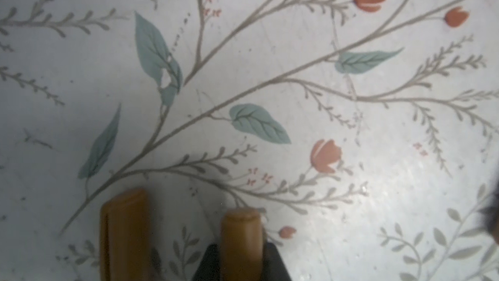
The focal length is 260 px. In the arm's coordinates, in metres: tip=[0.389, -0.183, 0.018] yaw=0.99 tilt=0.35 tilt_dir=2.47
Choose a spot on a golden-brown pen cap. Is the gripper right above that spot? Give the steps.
Golden-brown pen cap: at (240, 263)
Where the gripper would land: (239, 256)
Error right in the picture ≈ 0.000 m
Error up in the picture ≈ 0.011 m (measured in the arm's xy plane; from this camera angle, the point appears below the landing spot)
Picture right, in the arm's axes = (cos(yaw), sin(yaw)) = (cos(0.99), sin(0.99)) = (0.549, 0.836)
Picture up, in the arm's axes = (-sin(yaw), cos(yaw)) = (-0.836, 0.549)
Move = error right × picture right + error up × picture up = 0.000 × (0.549, 0.836) + 0.011 × (-0.836, 0.549) = (-0.009, 0.006) m
Target = tip + move = (0.389, -0.183) + (-0.009, 0.006) = (0.380, -0.177) m
Distance to move = √((-0.009)² + 0.006²) = 0.011 m
Lined up (within 0.02 m)? 0.011 < 0.02, so yes
